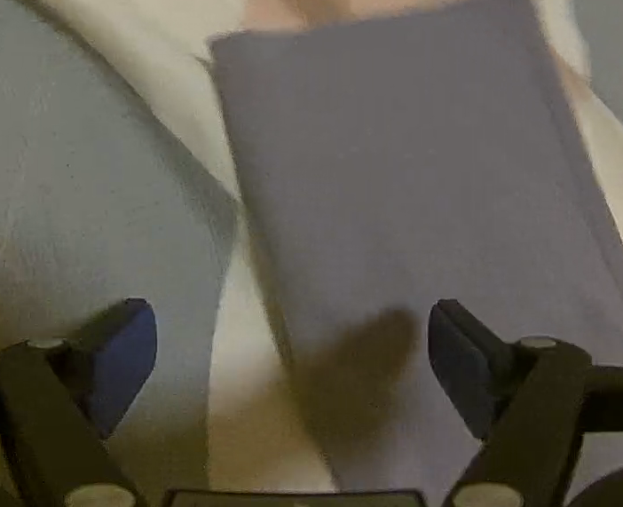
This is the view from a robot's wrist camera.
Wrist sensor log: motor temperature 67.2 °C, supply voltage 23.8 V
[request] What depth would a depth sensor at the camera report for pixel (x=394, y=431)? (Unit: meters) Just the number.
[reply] 0.159
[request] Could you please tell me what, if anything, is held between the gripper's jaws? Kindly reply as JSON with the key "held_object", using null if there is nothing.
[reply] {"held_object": null}
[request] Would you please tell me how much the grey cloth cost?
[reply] Sorry, the photo can't show that.
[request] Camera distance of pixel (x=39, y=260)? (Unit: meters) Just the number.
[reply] 0.136
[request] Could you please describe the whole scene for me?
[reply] A flat piece of grey cloth with straight edges lies on a surface with large cream and grey-green areas and a peach-coloured patch near the top. Two dark gripper jaws reach in from the lower left and lower right, and a shadow falls across the cloth. The picture is somewhat blurry.
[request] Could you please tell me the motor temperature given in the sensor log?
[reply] 67.2 °C
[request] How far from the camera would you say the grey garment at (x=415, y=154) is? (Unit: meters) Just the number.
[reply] 0.171
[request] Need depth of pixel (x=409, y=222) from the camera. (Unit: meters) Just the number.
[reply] 0.168
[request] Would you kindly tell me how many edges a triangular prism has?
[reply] A triangular prism has nine edges.
